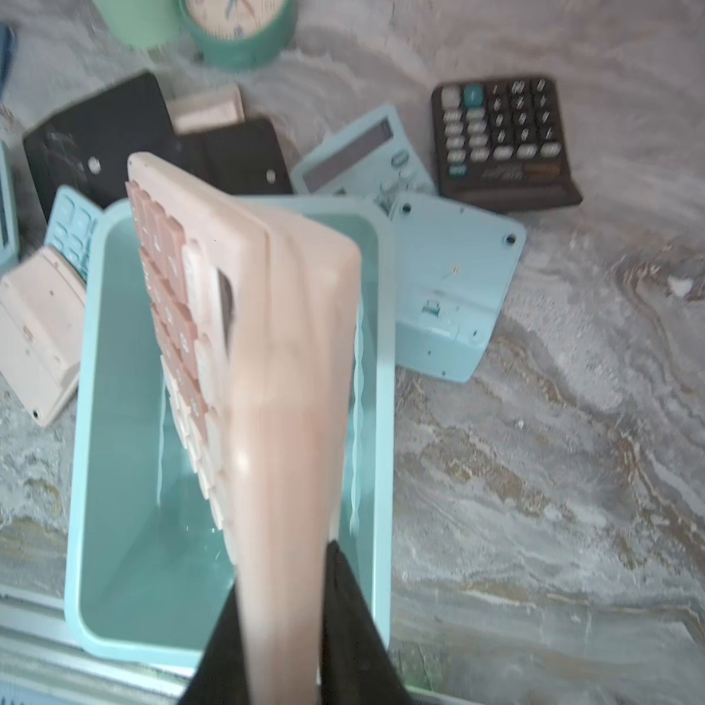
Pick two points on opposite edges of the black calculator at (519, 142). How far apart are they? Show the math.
Real size ≈ 12.3 cm
Edges: (436, 150), (565, 139)
Size in the image = √((565 − 436)² + (150 − 139)²) = 129 px
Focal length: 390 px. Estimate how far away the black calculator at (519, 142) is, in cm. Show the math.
Distance from the camera = focal length × real size / size in the image = 390 × 12.3 / 129 = 37.2 cm
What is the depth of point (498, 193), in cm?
37.4
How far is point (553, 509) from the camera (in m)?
0.373
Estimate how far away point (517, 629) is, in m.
0.367
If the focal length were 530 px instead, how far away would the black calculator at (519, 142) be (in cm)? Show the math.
Distance from the camera = focal length × real size / size in the image = 530 × 12.3 / 129 = 50.5 cm
